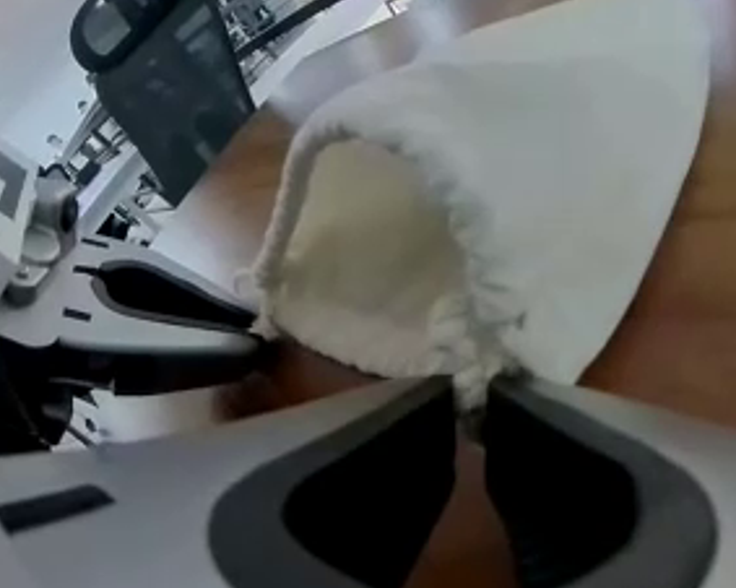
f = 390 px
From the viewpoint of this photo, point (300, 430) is 8.6 centimetres away.
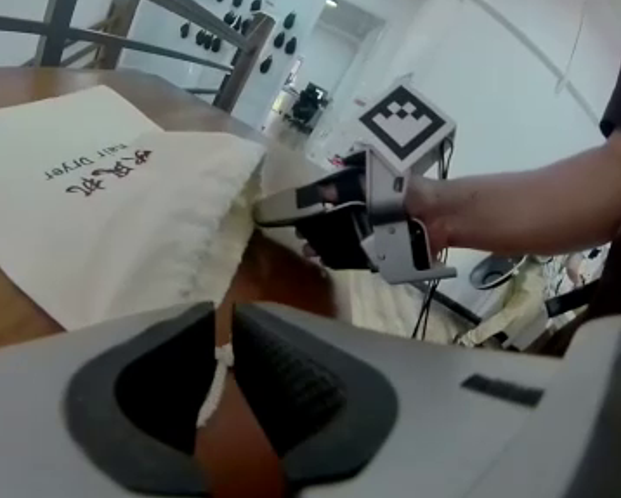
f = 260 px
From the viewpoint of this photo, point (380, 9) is 254.1 centimetres away.
